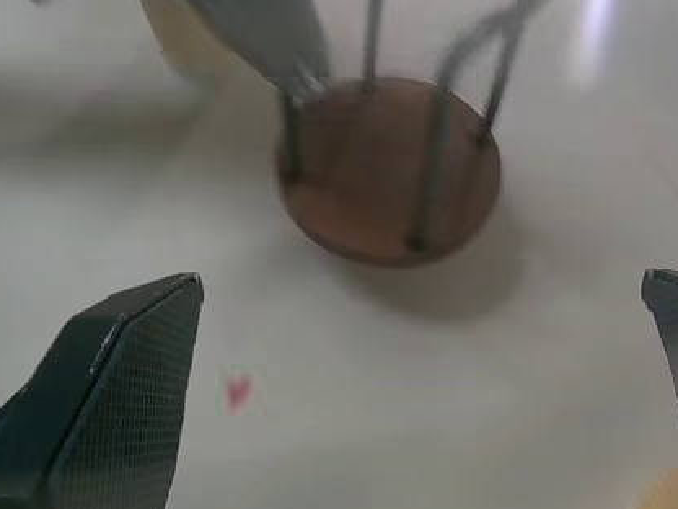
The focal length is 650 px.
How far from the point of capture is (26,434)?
0.205 ft

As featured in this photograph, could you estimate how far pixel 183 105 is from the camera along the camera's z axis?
0.353 metres

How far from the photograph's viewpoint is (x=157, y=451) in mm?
82

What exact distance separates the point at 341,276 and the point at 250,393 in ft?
0.222

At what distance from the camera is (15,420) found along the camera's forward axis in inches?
2.53

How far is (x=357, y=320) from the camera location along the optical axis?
295mm

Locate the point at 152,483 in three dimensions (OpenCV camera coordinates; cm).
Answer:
(-2.3, 2.8, 8.1)

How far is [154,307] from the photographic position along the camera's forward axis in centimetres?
8.5

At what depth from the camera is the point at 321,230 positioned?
29.1 cm

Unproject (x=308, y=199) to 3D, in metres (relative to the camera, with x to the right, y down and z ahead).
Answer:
(-0.014, -0.025, 0.297)

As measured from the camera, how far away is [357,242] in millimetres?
287

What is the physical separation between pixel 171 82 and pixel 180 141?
0.043 m

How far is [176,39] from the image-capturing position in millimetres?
351

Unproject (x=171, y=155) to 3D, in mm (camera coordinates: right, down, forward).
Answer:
(-87, -51, 336)
